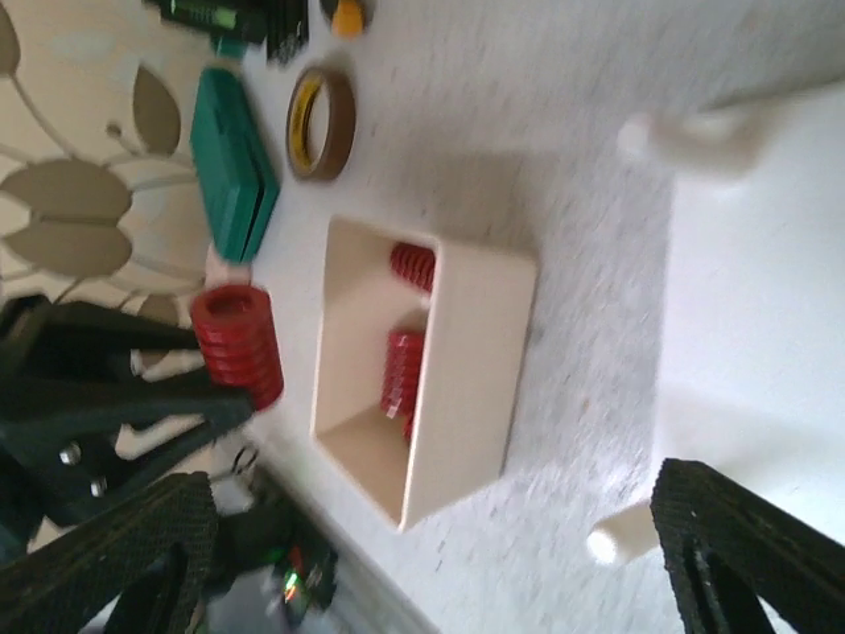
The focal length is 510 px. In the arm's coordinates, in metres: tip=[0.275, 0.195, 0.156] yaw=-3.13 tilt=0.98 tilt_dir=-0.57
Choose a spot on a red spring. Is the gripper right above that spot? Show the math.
Red spring: at (230, 316)
Going straight down, the gripper lands at: (731, 407)
Error right in the image ≈ -0.108 m
Error up in the image ≈ 0.033 m
Image right, in the arm's axes = (cos(yaw), sin(yaw)) = (cos(-3.13), sin(-3.13)) = (-1.000, -0.012)
Image up, in the arm's axes = (-sin(yaw), cos(yaw)) = (0.012, -1.000)
Move = error right * image right + error up * image up = -0.108 * (-1.000, -0.012) + 0.033 * (0.012, -1.000) = (0.108, -0.032) m
Goal = tip + move = (0.275, 0.195) + (0.108, -0.032) = (0.383, 0.163) m
Distance to move = sqrt(0.108^2 + (-0.032)^2) = 0.113 m
Lined up (within 0.02 m)? 0.113 >= 0.02, so no
